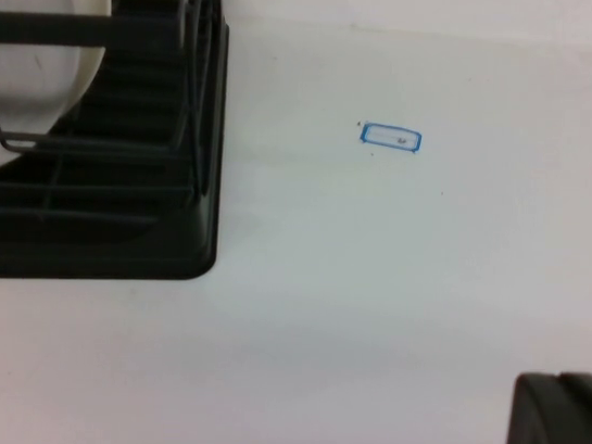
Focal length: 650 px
(1) The rack at [173, 243] is less than 80 centimetres from camera, true? Yes or no?
Solution: yes
(2) how far away is pixel [76, 420] from the camera in this shot
[cm] No need to be exact. Don't use digits.
Solution: twenty-six centimetres
(3) distance camera pixel [503, 143]
[cm] No need to be exact. Don't use digits.
Solution: forty-two centimetres
(4) What's the 3D distance the rack at [173, 243] to pixel [186, 391]? [cm] No need to be exact. Don't use digits.
Solution: eight centimetres
(5) How far off is pixel [76, 420] from pixel [541, 23]? [cm] No need to be exact. Don't use digits.
Solution: forty-two centimetres
(6) Which one is more distant from the lens: pixel [288, 407] or pixel [263, 198]?
Solution: pixel [263, 198]
(7) Give the depth of pixel [265, 332] relative to the camera. [cm] No need to be exact. Don't use digits.
Solution: thirty centimetres
(8) Which one's nearer, pixel [186, 391] or pixel [541, 23]?
Solution: pixel [186, 391]
